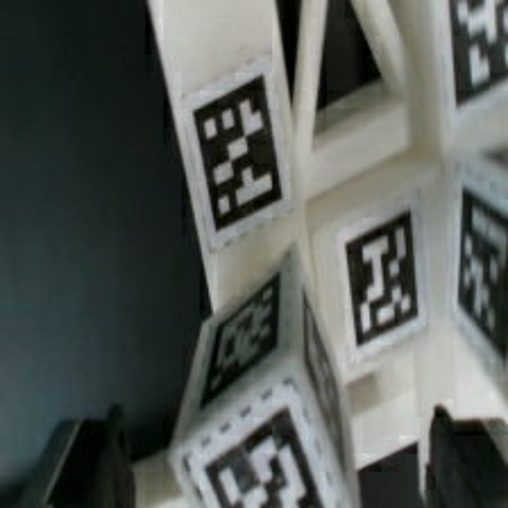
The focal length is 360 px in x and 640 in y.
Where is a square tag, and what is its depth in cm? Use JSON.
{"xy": [234, 123], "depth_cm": 9.8}
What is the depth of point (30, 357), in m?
0.21
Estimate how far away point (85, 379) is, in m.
0.21
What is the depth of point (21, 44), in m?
0.18
